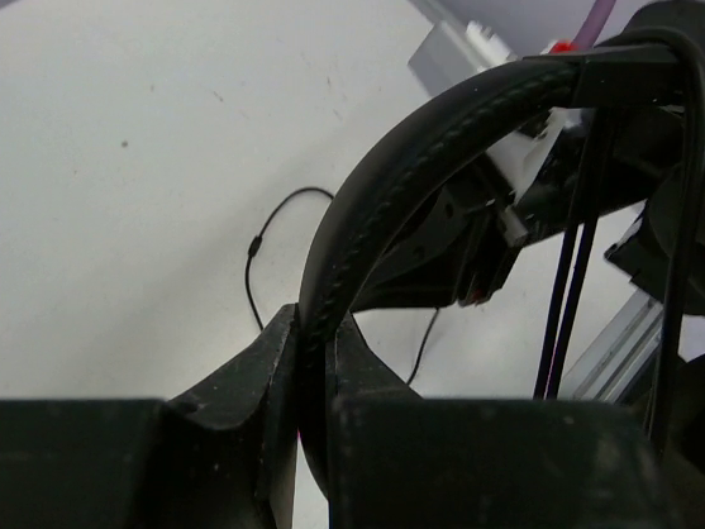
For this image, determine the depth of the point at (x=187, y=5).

approximately 567 mm

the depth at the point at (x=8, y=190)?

approximately 468 mm

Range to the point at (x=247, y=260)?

approximately 490 mm

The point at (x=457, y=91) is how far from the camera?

approximately 104 mm

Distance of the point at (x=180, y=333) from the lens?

approximately 458 mm

